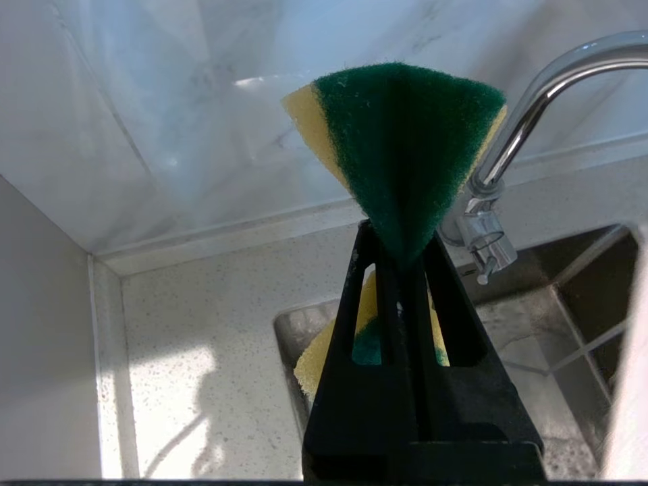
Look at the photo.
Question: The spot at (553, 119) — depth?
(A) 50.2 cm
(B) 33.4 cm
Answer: A

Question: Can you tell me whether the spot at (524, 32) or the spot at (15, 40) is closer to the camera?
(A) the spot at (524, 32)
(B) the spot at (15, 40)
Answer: B

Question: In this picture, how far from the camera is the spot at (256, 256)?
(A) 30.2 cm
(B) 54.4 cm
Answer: B

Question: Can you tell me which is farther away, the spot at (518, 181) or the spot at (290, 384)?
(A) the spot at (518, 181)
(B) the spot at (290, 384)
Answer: A

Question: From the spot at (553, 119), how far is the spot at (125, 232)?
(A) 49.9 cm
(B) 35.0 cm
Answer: A

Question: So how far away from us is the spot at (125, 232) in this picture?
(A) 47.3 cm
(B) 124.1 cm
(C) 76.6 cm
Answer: A

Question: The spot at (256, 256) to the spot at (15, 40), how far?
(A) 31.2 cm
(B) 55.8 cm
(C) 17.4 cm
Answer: A

